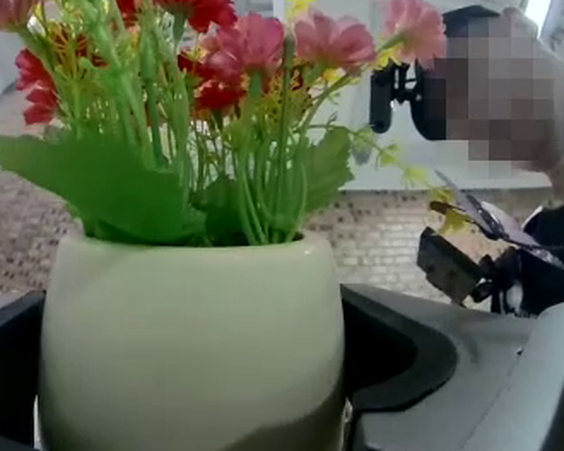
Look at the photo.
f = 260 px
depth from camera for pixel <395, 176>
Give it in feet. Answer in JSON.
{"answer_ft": 7.1}
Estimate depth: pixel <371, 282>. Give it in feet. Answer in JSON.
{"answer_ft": 5.8}
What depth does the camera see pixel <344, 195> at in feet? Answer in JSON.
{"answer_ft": 6.8}
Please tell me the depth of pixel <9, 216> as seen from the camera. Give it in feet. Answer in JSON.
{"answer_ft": 5.2}
